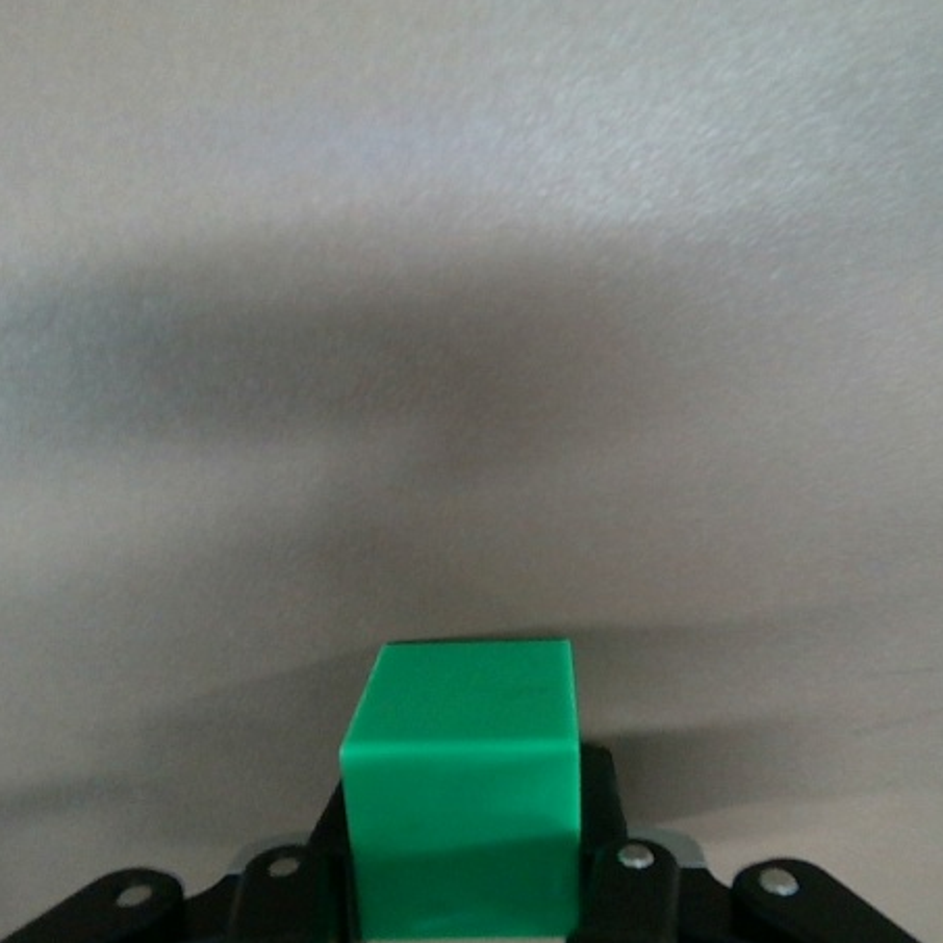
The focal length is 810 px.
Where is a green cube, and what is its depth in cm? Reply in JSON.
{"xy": [461, 744], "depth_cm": 11.7}
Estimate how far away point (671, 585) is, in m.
0.143
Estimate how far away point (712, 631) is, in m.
0.146
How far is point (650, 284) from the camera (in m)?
0.128
